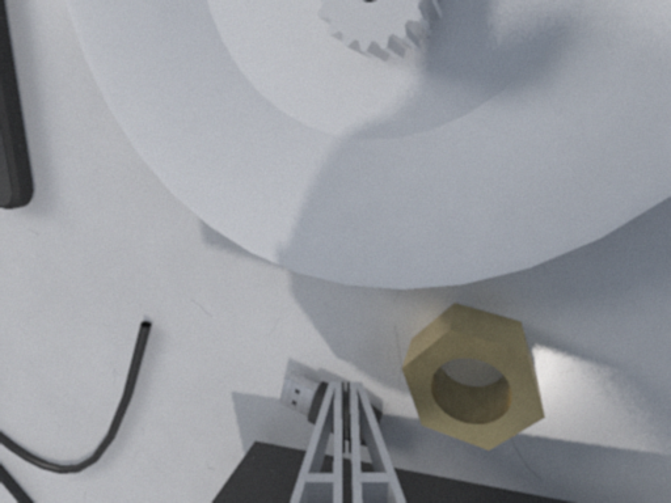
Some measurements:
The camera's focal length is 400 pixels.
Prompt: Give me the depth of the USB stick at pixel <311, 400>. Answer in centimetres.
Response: Around 13.8 centimetres

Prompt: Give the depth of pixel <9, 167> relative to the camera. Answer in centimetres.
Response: Around 15.2 centimetres

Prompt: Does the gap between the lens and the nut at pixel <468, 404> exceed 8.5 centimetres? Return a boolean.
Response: True

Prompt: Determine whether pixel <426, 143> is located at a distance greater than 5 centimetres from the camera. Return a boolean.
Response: True

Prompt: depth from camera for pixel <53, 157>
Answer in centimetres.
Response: Around 15.4 centimetres

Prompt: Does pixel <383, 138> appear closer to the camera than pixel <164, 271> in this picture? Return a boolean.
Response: True

